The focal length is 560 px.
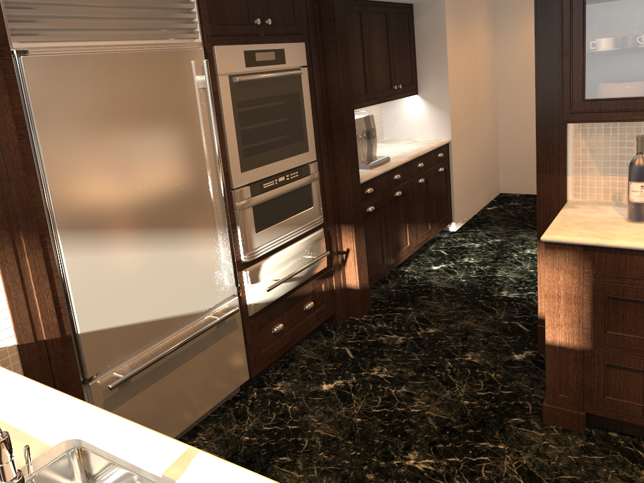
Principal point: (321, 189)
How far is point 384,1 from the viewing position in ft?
15.2

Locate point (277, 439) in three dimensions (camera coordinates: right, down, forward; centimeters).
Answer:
(-21, 118, 263)

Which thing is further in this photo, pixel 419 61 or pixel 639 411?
pixel 419 61

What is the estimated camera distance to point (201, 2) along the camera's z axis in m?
2.58

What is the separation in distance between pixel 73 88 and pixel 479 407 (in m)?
2.32

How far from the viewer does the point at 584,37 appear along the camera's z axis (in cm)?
239

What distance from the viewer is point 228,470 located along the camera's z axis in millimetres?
1143

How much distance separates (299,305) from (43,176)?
1.78 m

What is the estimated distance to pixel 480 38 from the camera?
5794mm

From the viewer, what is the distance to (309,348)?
11.3 ft

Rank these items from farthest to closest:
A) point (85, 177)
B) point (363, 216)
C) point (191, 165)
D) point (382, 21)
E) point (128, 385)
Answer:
1. point (382, 21)
2. point (363, 216)
3. point (191, 165)
4. point (128, 385)
5. point (85, 177)

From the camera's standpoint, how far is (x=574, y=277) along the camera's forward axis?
2.34 meters

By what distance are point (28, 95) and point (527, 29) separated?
547 centimetres

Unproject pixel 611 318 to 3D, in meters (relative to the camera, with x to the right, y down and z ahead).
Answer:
(1.21, 0.54, 2.31)

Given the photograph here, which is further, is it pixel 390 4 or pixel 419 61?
pixel 419 61

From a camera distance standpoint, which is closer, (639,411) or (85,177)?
(85,177)

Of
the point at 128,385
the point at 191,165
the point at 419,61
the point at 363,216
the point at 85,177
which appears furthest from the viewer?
the point at 419,61

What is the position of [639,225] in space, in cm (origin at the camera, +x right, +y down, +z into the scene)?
(135, 15, 236)

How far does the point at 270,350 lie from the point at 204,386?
1.67 ft

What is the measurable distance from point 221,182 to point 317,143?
36.1 inches

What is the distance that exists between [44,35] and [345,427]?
214cm

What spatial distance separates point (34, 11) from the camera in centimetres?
195

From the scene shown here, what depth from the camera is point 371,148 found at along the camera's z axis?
4377 millimetres
